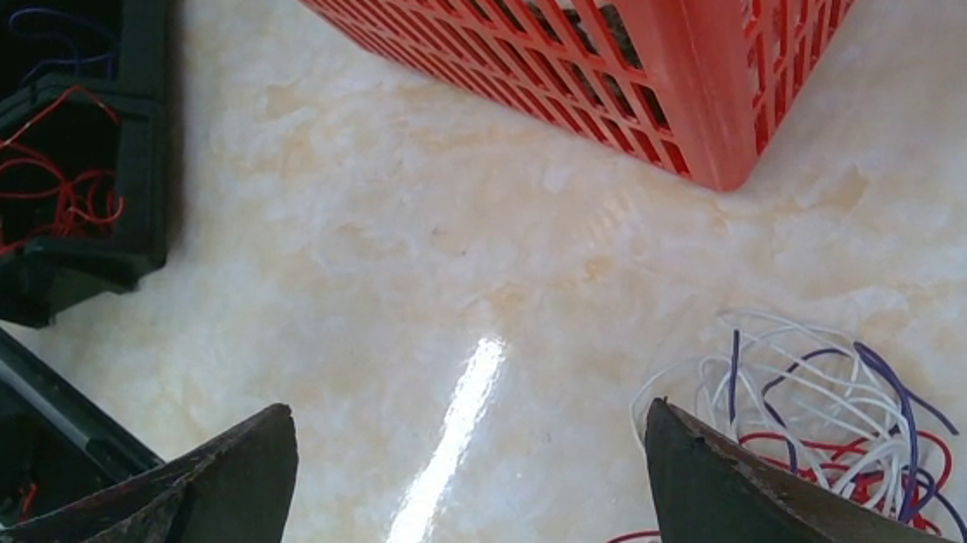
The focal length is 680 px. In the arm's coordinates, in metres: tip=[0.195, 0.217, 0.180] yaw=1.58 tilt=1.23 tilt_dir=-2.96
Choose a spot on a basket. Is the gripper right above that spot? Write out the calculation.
Basket: at (668, 47)
Where the gripper would land: (644, 484)
Offset right in the image ≈ 0.046 m
Offset up in the image ≈ 0.099 m
Image right, in the arm's axes = (cos(yaw), sin(yaw)) = (cos(1.58), sin(1.58)) = (-0.009, 1.000)
Image up, in the arm's axes = (-sin(yaw), cos(yaw)) = (-1.000, -0.009)
Move = offset right × image right + offset up × image up = 0.046 × (-0.009, 1.000) + 0.099 × (-1.000, -0.009) = (-0.099, 0.045) m
Goal = tip + move = (0.195, 0.217) + (-0.099, 0.045) = (0.096, 0.262) m
Length of the move = √((-0.099)² + 0.045²) = 0.109 m
Lined up (within 0.02 m)? 0.109 ≥ 0.02, so no
